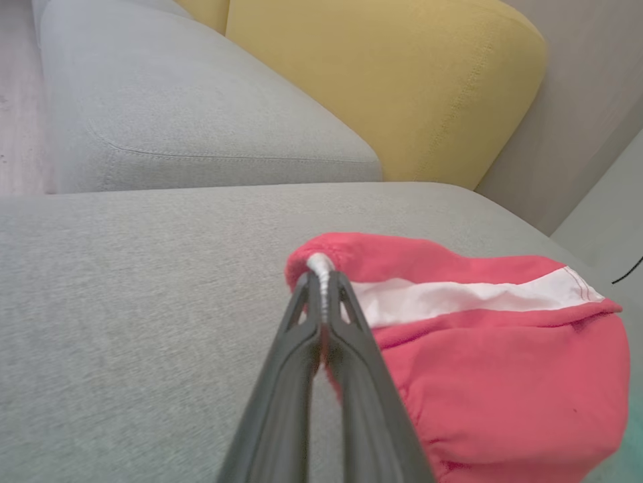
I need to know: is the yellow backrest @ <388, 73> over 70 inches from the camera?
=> no
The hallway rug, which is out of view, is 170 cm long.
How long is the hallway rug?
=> 170 cm
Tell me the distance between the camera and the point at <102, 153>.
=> approx. 16.3 inches
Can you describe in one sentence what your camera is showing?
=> My gripper is holding a pinkish-red cloth with a white stripe, above a grey sofa with yellow back cushions.
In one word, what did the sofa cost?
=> Unknown
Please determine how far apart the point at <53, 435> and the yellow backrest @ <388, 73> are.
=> approx. 32.0 inches
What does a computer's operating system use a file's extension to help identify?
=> The file's type
